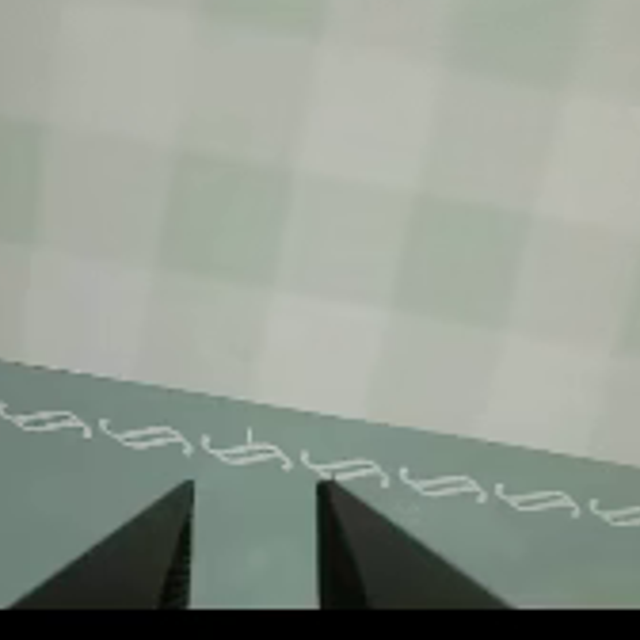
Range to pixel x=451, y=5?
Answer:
It's 27.8 cm away.
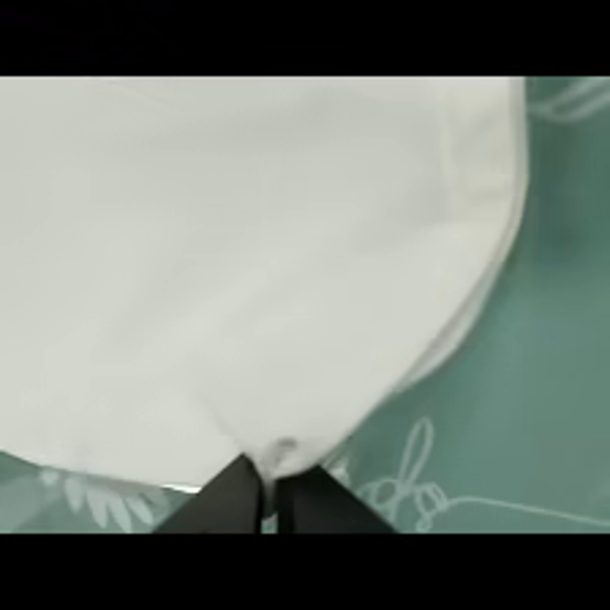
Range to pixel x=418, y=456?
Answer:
It's 21.2 cm away.
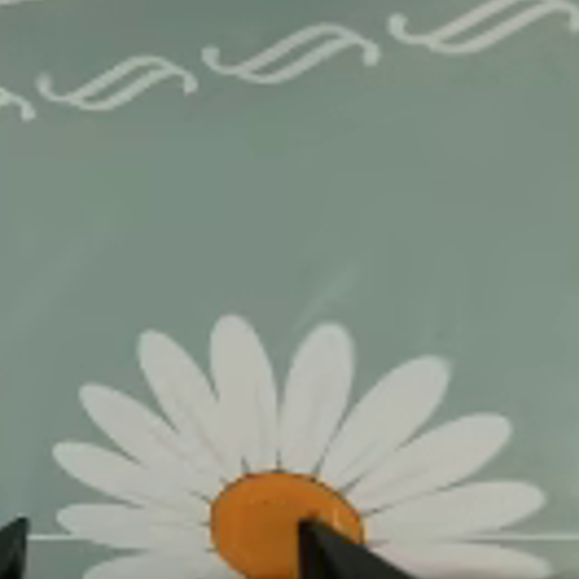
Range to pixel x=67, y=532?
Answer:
It's 26.0 cm away.
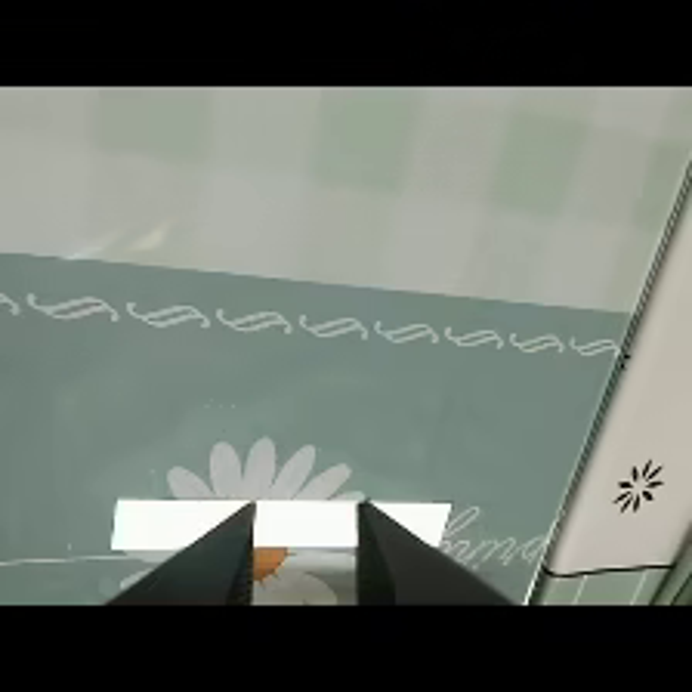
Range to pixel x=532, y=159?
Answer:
It's 30.1 cm away.
